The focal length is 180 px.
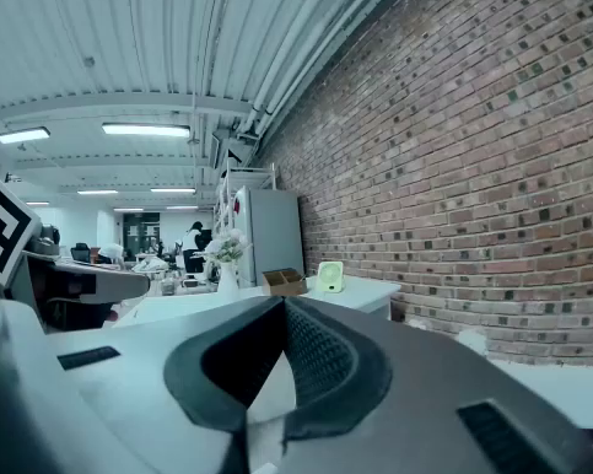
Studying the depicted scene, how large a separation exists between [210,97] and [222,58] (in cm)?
64.1

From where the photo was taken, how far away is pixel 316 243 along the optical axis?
1.754 metres

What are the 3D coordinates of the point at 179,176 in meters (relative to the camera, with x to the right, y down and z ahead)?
(-2.767, -1.378, 3.770)

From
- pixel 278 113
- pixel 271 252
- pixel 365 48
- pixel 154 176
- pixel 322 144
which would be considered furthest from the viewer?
pixel 154 176

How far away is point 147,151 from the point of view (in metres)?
2.933

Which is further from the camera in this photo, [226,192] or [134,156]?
[134,156]

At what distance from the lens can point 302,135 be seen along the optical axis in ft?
5.762

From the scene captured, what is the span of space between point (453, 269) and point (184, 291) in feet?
8.946

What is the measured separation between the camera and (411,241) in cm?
93.2

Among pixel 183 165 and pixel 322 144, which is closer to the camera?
pixel 322 144

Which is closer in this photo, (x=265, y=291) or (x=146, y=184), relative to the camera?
(x=265, y=291)

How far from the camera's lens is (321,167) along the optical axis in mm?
1553

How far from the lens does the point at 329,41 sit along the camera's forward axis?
985 millimetres

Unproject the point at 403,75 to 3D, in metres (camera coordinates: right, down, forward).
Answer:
(0.628, -0.881, 0.739)

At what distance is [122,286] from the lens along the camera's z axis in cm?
14.0

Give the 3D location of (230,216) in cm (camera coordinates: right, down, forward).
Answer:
(-73.4, -21.5, 197.6)

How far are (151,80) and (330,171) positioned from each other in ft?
7.796

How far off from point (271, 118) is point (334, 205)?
1445 mm

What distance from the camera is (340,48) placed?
41.60 inches

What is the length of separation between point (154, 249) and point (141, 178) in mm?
1738

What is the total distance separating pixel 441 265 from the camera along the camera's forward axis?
80.1 centimetres

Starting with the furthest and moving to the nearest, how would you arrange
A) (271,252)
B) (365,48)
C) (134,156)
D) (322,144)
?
(134,156)
(271,252)
(322,144)
(365,48)

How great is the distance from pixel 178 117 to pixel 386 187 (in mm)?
2969
